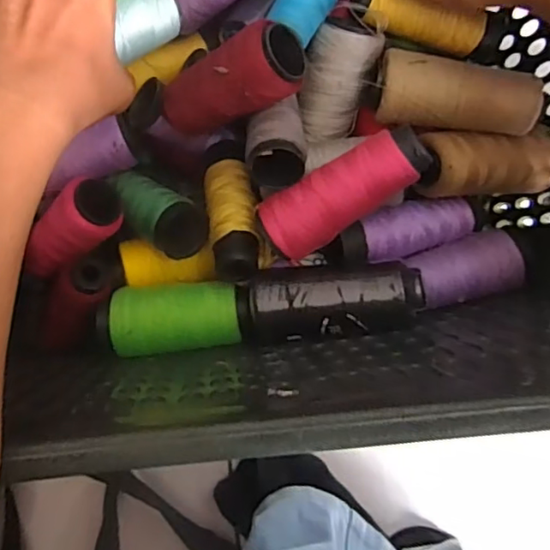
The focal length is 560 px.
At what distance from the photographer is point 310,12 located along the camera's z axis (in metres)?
0.389

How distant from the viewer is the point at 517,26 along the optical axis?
0.456 metres

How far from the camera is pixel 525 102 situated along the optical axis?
40.2 cm

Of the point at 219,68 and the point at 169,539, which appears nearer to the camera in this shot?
the point at 219,68

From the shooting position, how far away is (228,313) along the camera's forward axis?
424mm

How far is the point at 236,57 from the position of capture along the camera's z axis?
1.155ft

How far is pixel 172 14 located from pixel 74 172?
170mm

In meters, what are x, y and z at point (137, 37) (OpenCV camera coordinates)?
(-0.080, -0.139, 0.304)

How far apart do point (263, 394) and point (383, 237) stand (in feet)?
0.589

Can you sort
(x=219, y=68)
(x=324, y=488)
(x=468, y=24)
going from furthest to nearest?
(x=324, y=488) > (x=468, y=24) > (x=219, y=68)

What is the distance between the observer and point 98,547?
0.555 metres

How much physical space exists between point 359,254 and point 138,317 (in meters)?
0.168

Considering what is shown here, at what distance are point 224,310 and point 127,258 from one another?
0.097m

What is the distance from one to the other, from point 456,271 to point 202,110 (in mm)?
214

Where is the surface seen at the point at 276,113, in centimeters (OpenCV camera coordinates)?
(0.0, -11.7, 39.2)

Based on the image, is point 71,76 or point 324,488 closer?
point 71,76

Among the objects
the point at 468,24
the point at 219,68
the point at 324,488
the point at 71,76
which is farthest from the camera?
the point at 324,488

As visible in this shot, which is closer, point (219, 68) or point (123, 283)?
point (219, 68)

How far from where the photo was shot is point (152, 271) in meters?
0.455

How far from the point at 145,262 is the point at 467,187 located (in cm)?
25.1

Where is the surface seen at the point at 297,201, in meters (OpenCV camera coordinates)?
(0.013, -0.051, 0.380)

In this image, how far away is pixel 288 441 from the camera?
0.814 feet

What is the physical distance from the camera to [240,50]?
1.150 ft
